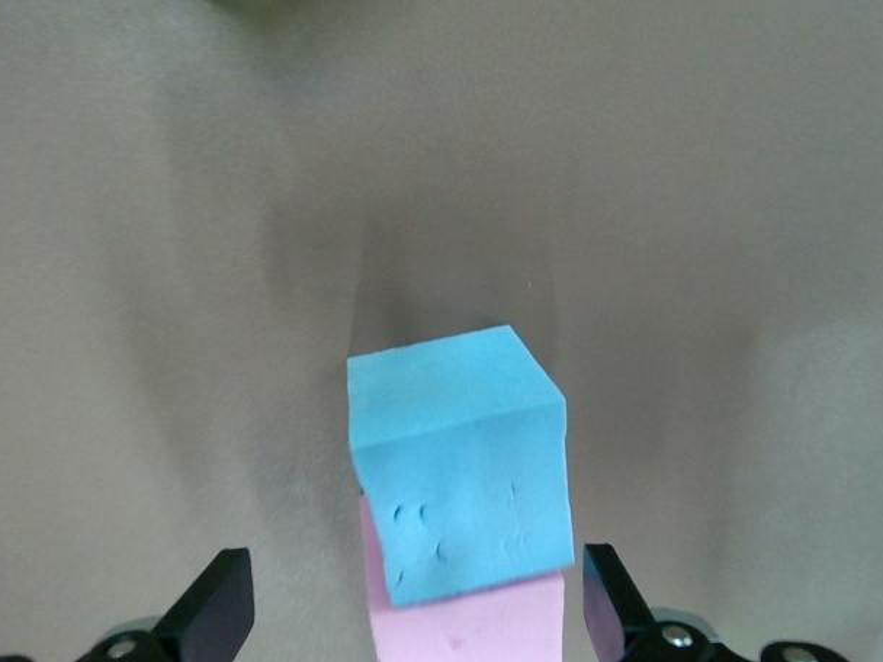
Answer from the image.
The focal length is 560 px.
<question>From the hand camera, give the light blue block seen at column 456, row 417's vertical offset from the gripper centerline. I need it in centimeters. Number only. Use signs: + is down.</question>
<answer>-4.4</answer>
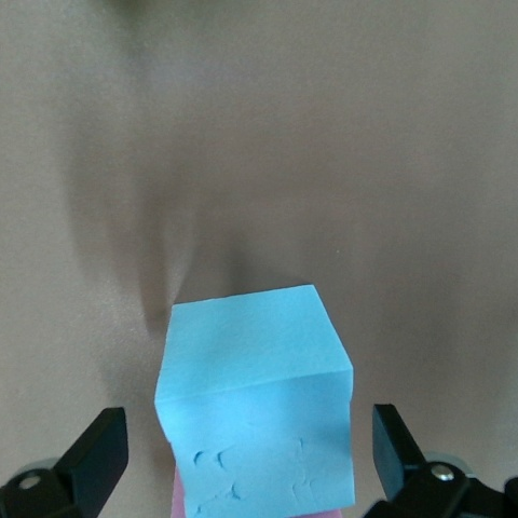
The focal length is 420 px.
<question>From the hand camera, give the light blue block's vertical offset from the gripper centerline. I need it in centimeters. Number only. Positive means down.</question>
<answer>-2.8</answer>
